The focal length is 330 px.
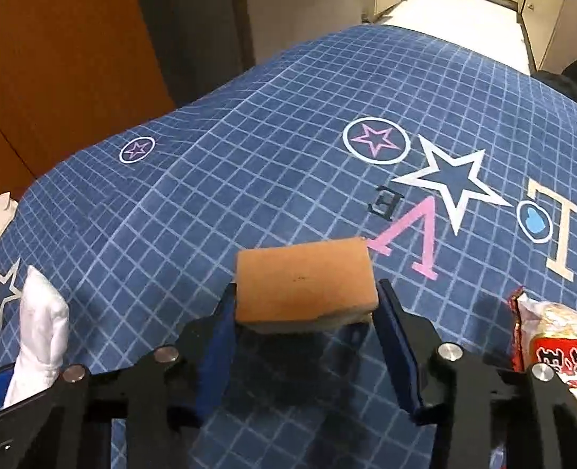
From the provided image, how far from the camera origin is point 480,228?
0.443 feet

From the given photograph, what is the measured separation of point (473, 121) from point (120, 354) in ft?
0.767

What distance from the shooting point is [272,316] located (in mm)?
93

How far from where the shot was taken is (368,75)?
0.677 ft

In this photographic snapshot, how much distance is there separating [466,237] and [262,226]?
0.309ft

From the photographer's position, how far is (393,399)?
0.103 meters

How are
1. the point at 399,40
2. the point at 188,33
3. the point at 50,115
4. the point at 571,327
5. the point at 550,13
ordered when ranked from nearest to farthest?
the point at 571,327, the point at 399,40, the point at 50,115, the point at 188,33, the point at 550,13

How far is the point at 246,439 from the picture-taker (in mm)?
101

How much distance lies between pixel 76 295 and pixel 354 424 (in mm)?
139

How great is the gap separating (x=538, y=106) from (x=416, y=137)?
12.6cm

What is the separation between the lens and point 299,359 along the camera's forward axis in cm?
11.4

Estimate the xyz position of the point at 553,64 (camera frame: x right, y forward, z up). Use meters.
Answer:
(1.094, 0.862, 0.689)

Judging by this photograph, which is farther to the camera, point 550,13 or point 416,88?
point 550,13

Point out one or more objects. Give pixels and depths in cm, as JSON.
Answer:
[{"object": "orange-topped sponge", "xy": [303, 281], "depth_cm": 9.8}]

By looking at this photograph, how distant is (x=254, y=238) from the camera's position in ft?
0.471

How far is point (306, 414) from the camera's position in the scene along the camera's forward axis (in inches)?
4.07

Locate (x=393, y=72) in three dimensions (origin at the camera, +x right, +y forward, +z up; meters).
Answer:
(0.076, 0.206, 0.117)

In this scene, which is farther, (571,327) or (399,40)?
(399,40)
